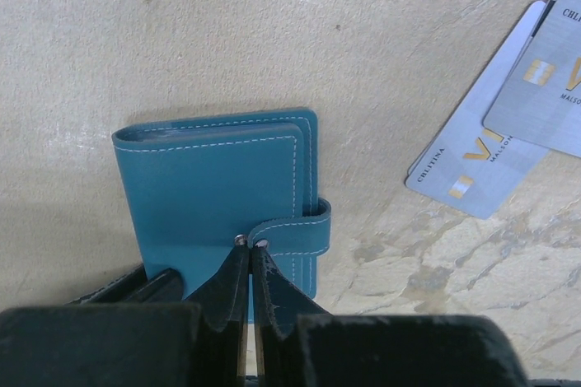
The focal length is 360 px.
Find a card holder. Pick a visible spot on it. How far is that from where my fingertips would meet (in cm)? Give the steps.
Where the fingertips would meet: at (251, 257), depth ≈ 14.8 cm
Card holder: at (219, 172), depth ≈ 14.0 cm
Ahead = object depth − fingertip depth = 14.0 − 14.8 = -0.8 cm
Right of the fingertips ≈ -1.2 cm
Down from the fingertips ≈ -3.5 cm
Straight-line distance = √(ahead² + right² + down²) = √((-0.8)² + (-1.2)² + (-3.5)²) = 3.8 cm
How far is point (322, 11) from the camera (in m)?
0.130
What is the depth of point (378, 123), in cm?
15.3
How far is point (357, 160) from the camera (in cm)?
16.0
